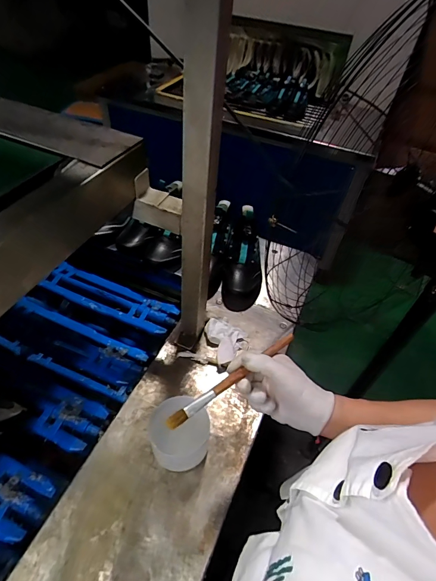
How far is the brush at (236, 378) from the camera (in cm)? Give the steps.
Opposite edges: (167, 426), (292, 333)
True size across the line of sight ≈ 19.0 cm
Size in the image = √((292 - 167)² + (426 - 333)²) = 156 px
Focal length ≈ 350 px
Distance from the camera = focal length × true size / size in the image = 350 × 19.0 / 156 = 42.6 cm
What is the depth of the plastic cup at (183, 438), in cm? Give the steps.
Opposite edges: (180, 395), (180, 472)
True size across the line of sight ≈ 12.2 cm
Size in the image = 472 - 395 = 77 px
Distance from the camera = focal length × true size / size in the image = 350 × 12.2 / 77 = 55.5 cm
